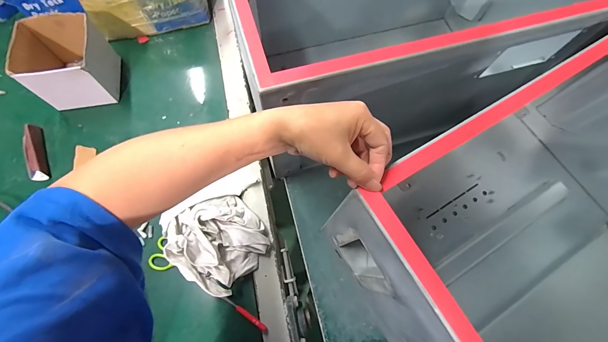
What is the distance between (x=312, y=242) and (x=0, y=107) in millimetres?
733

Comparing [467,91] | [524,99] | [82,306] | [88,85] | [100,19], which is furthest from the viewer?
[100,19]

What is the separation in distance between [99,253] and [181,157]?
0.092 meters

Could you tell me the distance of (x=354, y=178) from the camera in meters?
0.248

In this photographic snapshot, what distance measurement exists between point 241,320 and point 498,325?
41.9cm

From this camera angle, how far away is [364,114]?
0.240 m

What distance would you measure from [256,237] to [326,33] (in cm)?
49.9

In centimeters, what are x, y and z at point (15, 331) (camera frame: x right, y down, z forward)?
(-16.2, 9.0, 16.3)

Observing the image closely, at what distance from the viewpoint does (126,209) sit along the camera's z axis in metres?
0.229

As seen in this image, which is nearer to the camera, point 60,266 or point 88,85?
point 60,266

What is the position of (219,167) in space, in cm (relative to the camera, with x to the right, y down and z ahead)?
(-7.3, -0.3, 25.0)

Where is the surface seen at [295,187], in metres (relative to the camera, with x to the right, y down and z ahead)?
(-0.017, 0.033, 0.591)

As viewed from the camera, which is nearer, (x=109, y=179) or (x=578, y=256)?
(x=109, y=179)

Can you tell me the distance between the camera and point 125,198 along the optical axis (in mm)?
219

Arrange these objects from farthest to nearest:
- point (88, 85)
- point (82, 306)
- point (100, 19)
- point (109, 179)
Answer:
point (100, 19), point (88, 85), point (109, 179), point (82, 306)

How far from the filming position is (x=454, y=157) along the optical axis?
75.8 cm

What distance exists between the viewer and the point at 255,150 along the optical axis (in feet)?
0.813

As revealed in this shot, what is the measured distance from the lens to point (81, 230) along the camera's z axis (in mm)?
213

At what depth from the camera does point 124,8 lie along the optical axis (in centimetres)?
61.2

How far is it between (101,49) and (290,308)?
62.4 cm

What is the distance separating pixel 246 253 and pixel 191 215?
117mm

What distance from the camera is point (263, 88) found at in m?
0.303

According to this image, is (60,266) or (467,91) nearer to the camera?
(60,266)
